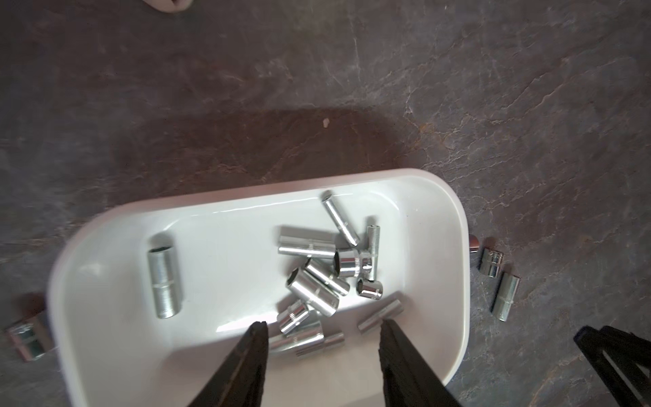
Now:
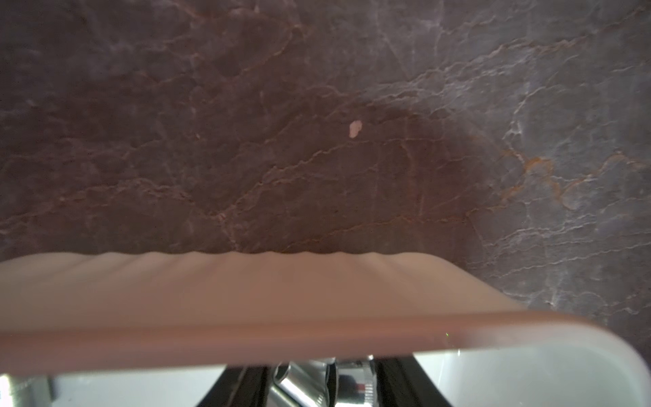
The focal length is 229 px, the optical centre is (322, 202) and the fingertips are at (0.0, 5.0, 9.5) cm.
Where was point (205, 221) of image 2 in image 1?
[255, 183]
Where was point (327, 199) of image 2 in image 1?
[317, 162]
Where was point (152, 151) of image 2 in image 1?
[225, 149]
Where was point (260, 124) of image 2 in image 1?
[278, 127]
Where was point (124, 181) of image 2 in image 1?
[212, 166]
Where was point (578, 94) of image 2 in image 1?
[436, 88]
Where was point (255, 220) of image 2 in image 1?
[281, 178]
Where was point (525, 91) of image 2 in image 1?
[409, 90]
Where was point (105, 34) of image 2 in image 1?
[200, 95]
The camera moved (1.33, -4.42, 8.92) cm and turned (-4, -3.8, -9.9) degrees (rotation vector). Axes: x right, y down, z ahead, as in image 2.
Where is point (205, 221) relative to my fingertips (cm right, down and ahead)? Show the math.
Same point in image 1: (255, 183)
Lens distortion: small
Corrected for the turn = (255, 183) rotated by (4, 3.8, 9.9) degrees = (276, 157)
Shift in x = 276 − 205 = 71 px
Pixels from centre = 276 − 322 = -46 px
Depth = (focal length × move right − pixels from centre × move ahead) ÷ shift = (229 × 1.33 − (-46) × 8.92) ÷ 71 = (304.57 − (-410.32)) ÷ 71 = 714.89 ÷ 71 = 10.1 cm
Right of the camera = (x − centre x) × depth ÷ focal length = (205 − 322) × 10.1 ÷ 229 = -5.2 cm
Down from the camera = (y − centre y) × depth ÷ focal length = (221 − 202) × 10.1 ÷ 229 = 0.8 cm
Offset = (right, down, depth) − fingertips = (-5.2, 0.8, 10.1) − (0.0, 5.0, 9.5) = (-5.2, -4.2, 0.6) cm
If I closed now, would that point be between the fingertips? no
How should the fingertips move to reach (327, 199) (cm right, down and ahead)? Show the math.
Same point in image 1: (317, 162)
Lens distortion: small, but non-square pixels can throw off triangulation
Estimated depth ≈ 10.6 cm
Right of the camera = (x − centre x) × depth ÷ focal length = (327 − 322) × 10.6 ÷ 229 = 0.2 cm
Down from the camera = (y − centre y) × depth ÷ focal length = (199 − 202) × 10.6 ÷ 229 = -0.1 cm
Offset = (right, down, depth) − fingertips = (0.2, -0.1, 10.6) − (0.0, 5.0, 9.5) = (0.2, -5.1, 1.1) cm
If I closed now, would that point be between the fingertips? no
